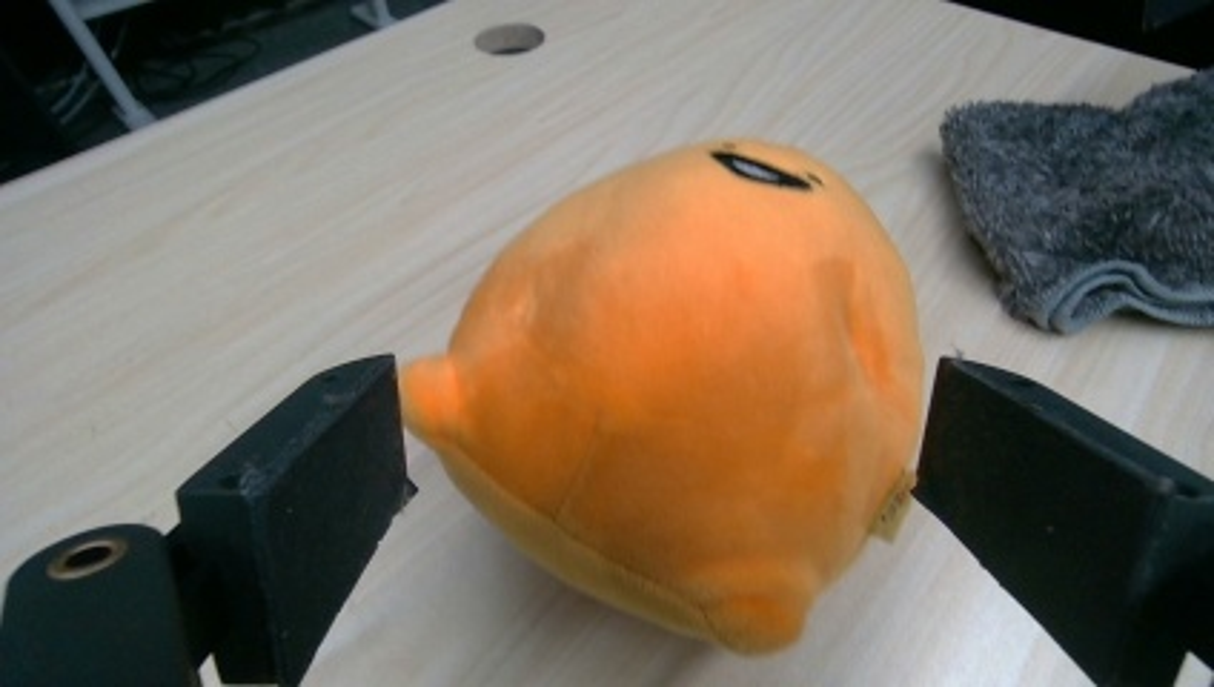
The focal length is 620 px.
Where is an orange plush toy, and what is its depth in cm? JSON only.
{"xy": [662, 407], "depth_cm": 12.3}
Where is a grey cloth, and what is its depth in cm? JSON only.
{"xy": [1080, 178], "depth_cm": 26.3}
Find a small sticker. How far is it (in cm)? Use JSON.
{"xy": [886, 522], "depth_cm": 14.1}
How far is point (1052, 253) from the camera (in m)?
0.257
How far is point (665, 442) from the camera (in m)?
0.123
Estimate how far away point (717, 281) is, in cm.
12.8
